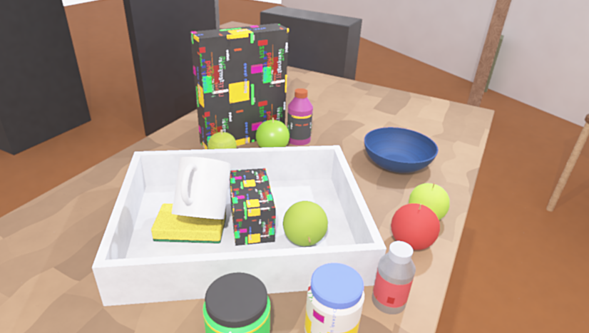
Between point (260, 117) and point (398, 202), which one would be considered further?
point (260, 117)

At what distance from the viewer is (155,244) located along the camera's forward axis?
2.249 feet

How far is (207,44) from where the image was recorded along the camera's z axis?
825 millimetres

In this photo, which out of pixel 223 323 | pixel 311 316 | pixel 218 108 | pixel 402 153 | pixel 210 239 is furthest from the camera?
pixel 402 153

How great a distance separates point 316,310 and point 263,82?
57.1 centimetres

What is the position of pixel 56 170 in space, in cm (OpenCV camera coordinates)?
(-113.1, 1.7, 197.4)

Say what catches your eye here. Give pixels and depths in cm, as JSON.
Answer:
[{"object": "box", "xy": [239, 80], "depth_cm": 90.0}, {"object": "bottle", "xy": [299, 118], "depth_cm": 95.7}, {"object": "jar", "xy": [334, 301], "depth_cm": 48.6}, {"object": "mug", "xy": [201, 187], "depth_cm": 63.5}]

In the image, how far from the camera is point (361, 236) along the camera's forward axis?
2.213 ft

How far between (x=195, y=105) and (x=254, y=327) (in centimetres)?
221.1

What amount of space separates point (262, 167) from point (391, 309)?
377 millimetres

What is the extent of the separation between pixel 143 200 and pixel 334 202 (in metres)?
0.362

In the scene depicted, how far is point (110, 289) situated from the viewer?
568 mm

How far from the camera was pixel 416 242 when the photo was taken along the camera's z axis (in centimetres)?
67.0

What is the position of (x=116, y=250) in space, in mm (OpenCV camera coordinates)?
(-262, 124, 610)

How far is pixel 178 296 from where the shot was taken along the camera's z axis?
0.593 m

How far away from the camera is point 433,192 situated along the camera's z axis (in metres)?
0.739

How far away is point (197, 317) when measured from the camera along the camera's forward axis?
57.4 cm

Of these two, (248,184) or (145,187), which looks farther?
(145,187)
